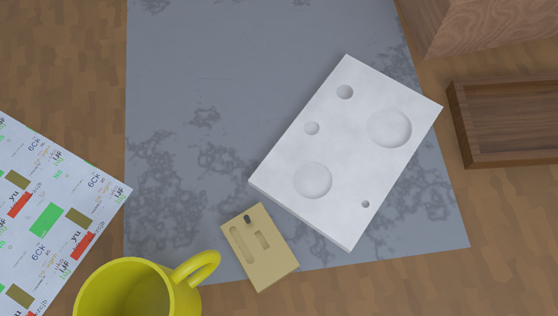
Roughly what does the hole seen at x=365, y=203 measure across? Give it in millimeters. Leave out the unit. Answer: 8
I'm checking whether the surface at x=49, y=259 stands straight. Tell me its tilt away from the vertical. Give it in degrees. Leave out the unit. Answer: 90
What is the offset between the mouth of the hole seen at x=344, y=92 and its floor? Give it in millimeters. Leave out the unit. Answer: 11
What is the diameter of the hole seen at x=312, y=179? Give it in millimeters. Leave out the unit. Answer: 39
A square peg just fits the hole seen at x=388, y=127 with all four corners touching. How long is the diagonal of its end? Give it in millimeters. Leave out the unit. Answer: 47
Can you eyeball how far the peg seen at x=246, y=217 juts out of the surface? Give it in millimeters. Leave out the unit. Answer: 15
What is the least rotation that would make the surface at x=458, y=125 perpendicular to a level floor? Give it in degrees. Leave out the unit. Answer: 0
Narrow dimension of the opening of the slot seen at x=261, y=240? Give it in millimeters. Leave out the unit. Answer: 6
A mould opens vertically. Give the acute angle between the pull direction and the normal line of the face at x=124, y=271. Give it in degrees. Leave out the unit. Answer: 90
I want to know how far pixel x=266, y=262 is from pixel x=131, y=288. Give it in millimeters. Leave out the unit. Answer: 123
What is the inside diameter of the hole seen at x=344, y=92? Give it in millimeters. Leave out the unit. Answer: 18
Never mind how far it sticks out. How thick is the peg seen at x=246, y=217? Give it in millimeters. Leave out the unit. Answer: 5
